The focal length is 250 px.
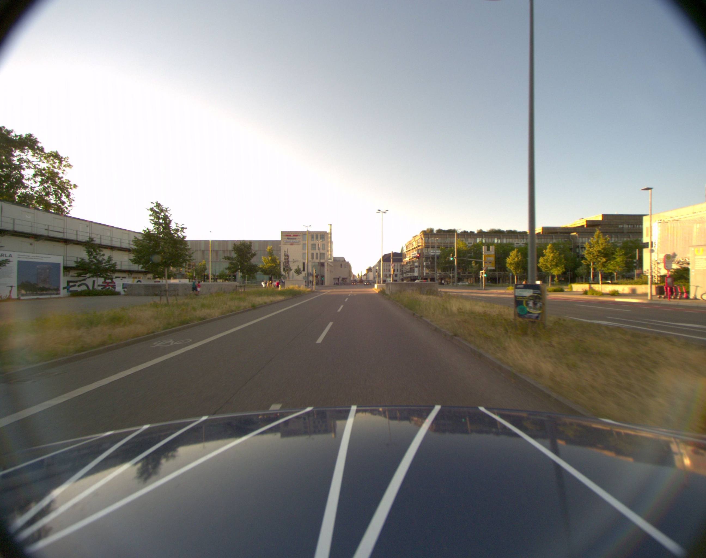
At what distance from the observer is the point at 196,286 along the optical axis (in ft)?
82.4

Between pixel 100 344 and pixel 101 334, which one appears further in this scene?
pixel 101 334

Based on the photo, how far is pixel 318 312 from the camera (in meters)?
12.8

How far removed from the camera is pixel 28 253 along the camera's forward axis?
23219 millimetres

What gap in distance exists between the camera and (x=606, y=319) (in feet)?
32.2

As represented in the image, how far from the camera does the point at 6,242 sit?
857 inches

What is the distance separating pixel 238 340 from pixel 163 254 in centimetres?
1049

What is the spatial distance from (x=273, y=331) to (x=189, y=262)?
33.6 ft

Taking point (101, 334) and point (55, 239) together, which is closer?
point (101, 334)

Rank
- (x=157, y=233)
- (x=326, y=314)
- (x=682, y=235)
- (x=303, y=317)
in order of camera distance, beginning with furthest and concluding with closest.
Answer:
1. (x=682, y=235)
2. (x=157, y=233)
3. (x=326, y=314)
4. (x=303, y=317)

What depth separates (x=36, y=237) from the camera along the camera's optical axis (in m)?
23.7

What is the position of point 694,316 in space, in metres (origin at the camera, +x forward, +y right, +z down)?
(11.20, 15.36, 1.58)

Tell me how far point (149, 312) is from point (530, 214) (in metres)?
15.0

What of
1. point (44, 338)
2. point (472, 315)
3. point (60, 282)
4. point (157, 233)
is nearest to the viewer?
point (44, 338)

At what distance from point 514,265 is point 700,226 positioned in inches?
702

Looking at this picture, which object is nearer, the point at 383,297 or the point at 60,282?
the point at 383,297

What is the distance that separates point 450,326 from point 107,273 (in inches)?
1396

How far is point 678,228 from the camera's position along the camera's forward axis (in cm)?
2792

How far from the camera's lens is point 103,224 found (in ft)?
98.6

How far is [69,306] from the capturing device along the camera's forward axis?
52.9ft

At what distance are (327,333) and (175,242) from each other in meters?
11.9

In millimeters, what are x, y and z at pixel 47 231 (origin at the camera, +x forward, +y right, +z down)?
(24638, -30500, -5016)

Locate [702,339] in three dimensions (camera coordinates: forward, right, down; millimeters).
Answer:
(6471, 9091, 1494)
